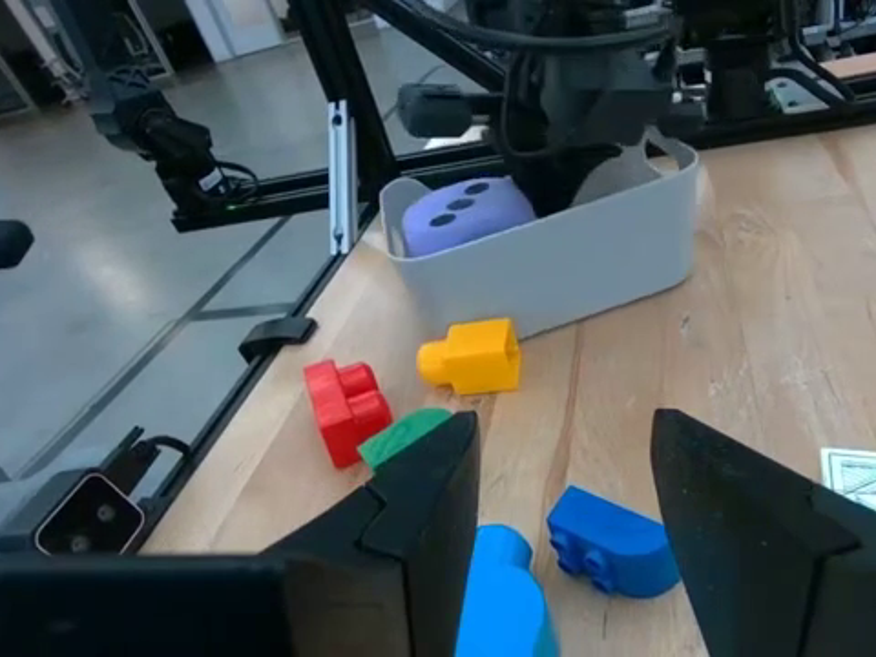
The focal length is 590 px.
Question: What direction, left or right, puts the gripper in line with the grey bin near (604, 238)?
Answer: right

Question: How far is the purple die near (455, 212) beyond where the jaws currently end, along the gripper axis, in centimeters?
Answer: 27 cm

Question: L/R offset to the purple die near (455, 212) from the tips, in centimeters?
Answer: left 4 cm

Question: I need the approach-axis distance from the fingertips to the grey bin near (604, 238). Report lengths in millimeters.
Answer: 242 mm

